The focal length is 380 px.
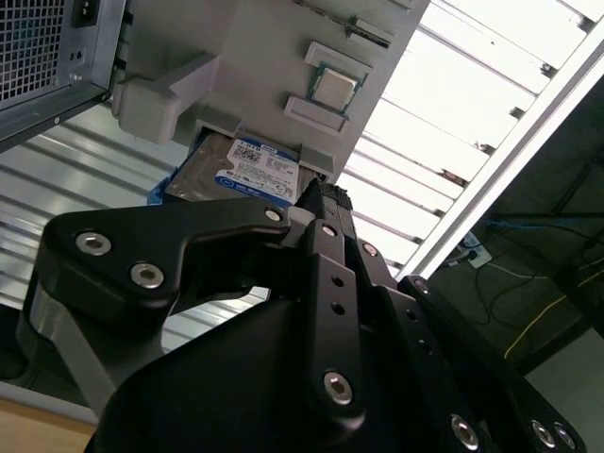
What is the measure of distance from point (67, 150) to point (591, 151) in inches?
55.90

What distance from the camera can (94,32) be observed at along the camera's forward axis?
30.1 centimetres

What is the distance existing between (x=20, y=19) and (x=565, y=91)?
0.416 meters

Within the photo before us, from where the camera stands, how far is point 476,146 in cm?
36.3

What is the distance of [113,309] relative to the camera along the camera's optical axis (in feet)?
0.220

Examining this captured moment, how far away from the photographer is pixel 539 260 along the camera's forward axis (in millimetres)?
1395

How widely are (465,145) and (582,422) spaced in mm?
1656

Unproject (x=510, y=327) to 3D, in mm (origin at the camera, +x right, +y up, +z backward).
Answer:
(907, -445, -1604)

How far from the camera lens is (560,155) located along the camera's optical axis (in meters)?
1.193

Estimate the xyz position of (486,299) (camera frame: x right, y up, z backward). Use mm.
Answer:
(765, -307, -1530)

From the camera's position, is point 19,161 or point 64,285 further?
point 19,161

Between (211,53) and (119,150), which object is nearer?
(211,53)

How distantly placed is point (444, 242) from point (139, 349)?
0.400m

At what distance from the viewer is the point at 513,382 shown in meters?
0.090

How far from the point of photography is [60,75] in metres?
0.283

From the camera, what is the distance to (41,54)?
0.821 feet

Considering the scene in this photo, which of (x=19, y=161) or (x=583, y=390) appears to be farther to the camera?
(x=583, y=390)

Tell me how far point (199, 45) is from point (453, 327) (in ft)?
1.009

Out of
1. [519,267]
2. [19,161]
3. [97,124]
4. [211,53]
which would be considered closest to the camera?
[211,53]

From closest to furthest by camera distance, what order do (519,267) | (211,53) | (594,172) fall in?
(211,53) < (594,172) < (519,267)

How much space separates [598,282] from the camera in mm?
1371

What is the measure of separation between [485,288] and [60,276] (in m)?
1.655

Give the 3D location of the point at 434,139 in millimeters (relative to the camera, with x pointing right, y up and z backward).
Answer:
(129, 82, -359)
